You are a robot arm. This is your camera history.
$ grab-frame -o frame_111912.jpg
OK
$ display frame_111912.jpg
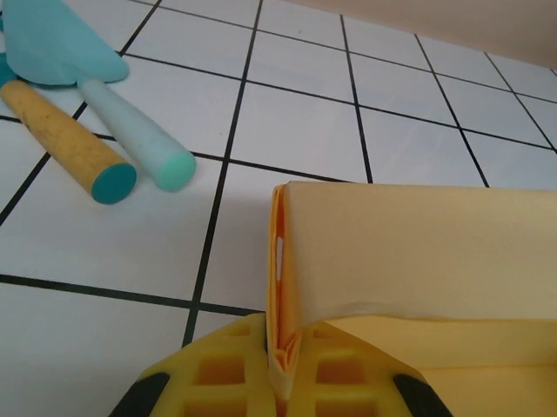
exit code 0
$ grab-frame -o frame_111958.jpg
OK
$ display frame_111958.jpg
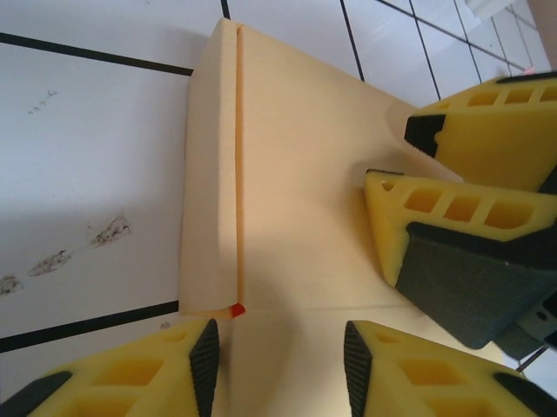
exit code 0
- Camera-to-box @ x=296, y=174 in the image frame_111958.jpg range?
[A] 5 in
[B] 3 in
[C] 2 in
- A
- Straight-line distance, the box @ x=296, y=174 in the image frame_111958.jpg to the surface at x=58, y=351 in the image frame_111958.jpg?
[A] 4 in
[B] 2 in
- A
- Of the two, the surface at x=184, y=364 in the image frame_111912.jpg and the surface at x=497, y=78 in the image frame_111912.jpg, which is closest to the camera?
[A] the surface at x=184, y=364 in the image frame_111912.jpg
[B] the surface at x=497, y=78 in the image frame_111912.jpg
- A
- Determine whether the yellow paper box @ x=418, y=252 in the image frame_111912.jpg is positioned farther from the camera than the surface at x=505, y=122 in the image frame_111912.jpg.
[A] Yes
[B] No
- B
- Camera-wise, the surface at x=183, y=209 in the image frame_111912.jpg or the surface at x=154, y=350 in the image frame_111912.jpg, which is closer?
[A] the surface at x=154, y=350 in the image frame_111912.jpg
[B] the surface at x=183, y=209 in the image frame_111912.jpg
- A
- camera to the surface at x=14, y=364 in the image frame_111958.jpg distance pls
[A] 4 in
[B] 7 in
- A
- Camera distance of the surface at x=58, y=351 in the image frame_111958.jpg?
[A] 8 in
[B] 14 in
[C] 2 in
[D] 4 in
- D
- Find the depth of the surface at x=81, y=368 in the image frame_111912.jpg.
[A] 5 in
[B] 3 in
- A
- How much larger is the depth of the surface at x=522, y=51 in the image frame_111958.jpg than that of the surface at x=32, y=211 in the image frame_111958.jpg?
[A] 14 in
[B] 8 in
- A
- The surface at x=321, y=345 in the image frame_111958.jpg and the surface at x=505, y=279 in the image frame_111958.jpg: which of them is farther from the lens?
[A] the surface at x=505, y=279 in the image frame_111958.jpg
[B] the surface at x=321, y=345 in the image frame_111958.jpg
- B
